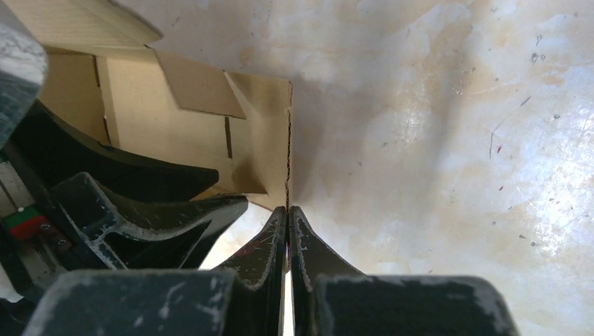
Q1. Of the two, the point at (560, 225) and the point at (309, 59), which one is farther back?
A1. point at (309, 59)

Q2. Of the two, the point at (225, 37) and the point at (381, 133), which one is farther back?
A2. point at (225, 37)

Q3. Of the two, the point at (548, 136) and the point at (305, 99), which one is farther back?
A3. point at (305, 99)

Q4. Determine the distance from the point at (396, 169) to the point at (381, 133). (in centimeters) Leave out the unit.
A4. 2.2

